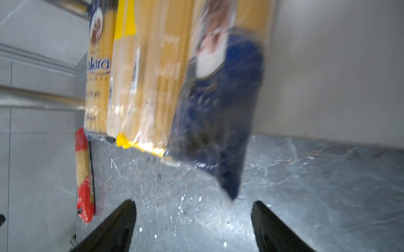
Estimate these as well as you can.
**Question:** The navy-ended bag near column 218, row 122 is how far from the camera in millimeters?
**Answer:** 89 mm

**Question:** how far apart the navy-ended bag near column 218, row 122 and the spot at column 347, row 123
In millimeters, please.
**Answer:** 73 mm

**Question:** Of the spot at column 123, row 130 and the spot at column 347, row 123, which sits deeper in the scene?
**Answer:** The spot at column 123, row 130

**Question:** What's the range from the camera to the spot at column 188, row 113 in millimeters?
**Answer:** 103 mm

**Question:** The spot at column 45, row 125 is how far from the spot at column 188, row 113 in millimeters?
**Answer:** 809 mm

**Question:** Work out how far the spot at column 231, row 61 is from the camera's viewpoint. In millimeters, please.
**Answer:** 86 mm

